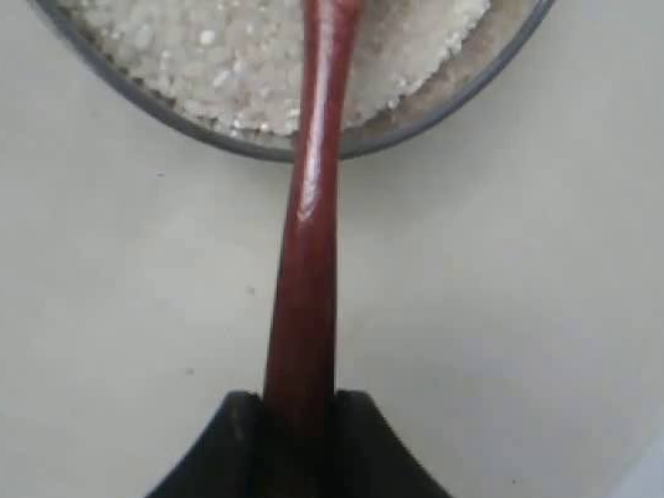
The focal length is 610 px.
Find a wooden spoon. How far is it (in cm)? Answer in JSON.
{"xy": [307, 286], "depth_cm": 10.8}
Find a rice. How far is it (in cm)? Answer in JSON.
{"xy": [219, 50], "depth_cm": 12.5}
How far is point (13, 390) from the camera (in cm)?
19.8
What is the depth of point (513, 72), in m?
0.24
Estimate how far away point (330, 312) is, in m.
0.11
